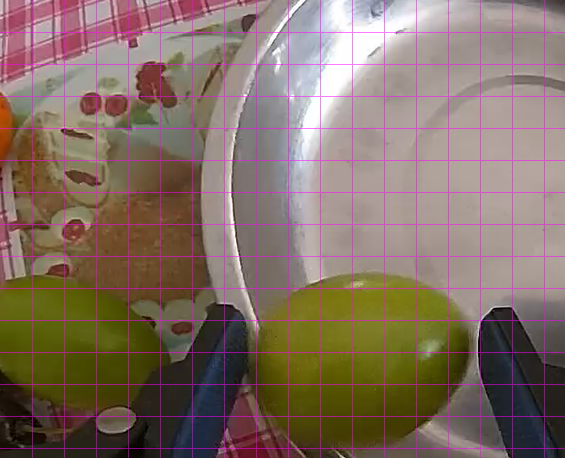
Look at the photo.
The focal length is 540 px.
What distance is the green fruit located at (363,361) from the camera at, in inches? 3.9 inches.
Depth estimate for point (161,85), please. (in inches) 7.8 inches.
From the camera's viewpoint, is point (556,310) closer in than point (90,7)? Yes.
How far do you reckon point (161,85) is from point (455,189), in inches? 4.6 inches.
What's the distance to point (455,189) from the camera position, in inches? 7.2 inches.
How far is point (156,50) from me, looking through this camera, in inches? 8.0 inches.
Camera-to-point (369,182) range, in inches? 7.2 inches.
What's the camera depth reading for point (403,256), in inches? 6.9 inches.
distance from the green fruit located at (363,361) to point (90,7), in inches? 7.7 inches.
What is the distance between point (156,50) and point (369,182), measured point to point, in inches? 3.9 inches.
